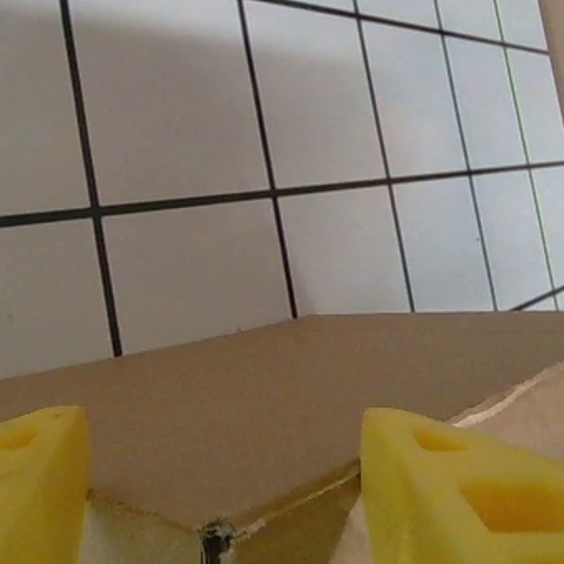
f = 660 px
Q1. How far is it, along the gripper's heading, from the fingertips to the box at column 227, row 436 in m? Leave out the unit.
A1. 0.021

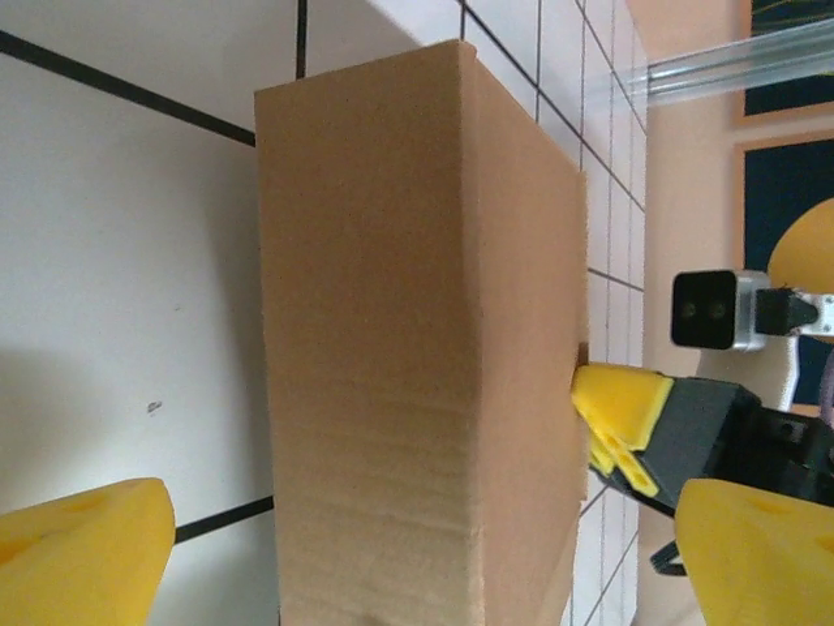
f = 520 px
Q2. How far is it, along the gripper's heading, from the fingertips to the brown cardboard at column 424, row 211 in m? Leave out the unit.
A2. 0.032

